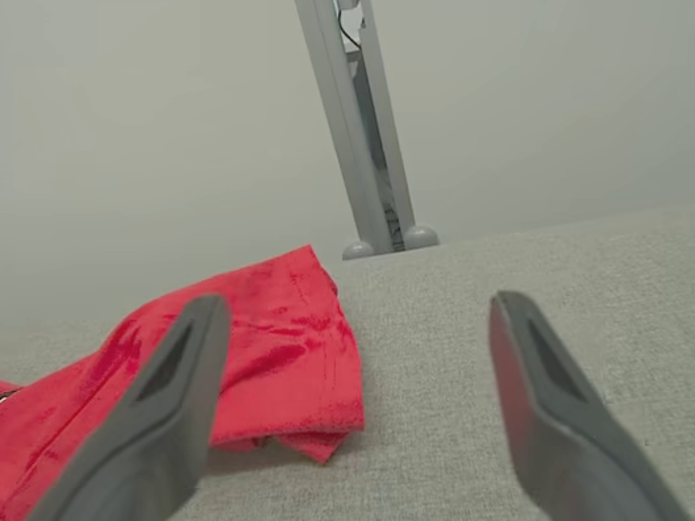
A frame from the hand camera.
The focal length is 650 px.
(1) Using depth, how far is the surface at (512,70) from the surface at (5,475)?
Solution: 56.5 centimetres
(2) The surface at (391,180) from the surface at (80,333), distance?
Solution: 38.6 centimetres
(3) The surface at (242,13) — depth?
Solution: 63.1 centimetres
